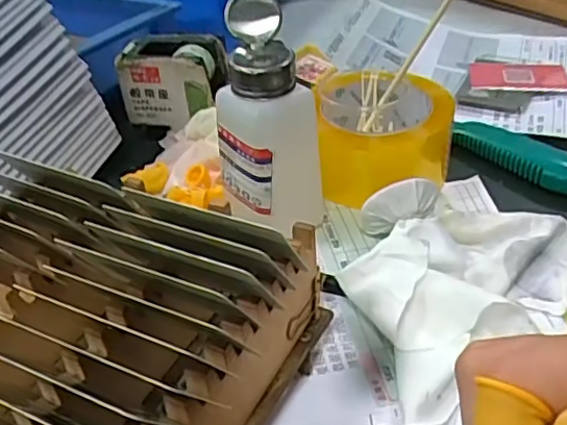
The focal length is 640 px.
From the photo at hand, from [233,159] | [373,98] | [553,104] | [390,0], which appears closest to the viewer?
[233,159]

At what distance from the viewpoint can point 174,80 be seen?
0.505 metres

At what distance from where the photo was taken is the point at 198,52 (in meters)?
0.507

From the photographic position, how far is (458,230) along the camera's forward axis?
0.403 metres

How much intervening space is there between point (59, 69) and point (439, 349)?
0.324 meters

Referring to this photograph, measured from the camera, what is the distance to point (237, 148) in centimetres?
39.1

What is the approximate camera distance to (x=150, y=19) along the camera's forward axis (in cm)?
56.1

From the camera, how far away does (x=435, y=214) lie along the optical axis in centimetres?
41.4

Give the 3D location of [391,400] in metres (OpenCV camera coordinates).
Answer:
(0.055, 0.095, 0.325)

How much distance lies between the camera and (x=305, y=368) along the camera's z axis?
0.343m

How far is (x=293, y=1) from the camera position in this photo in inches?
29.88

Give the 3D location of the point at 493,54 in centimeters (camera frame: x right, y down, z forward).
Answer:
(21.4, -16.1, 65.2)

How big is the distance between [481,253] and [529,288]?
0.036 m

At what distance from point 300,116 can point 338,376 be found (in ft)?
0.515

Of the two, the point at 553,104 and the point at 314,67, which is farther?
the point at 314,67

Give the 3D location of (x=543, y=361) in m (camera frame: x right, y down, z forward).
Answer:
(0.065, 0.037, 0.160)

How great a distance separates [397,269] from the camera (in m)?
0.359

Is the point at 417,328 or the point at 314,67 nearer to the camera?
the point at 417,328

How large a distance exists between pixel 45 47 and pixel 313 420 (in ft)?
1.024

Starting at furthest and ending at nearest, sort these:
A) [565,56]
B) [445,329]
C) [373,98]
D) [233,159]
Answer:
[565,56] > [373,98] > [233,159] > [445,329]

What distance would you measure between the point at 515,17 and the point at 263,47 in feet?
1.400

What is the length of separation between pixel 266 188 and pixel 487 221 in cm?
14.3

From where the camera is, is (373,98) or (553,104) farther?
(553,104)
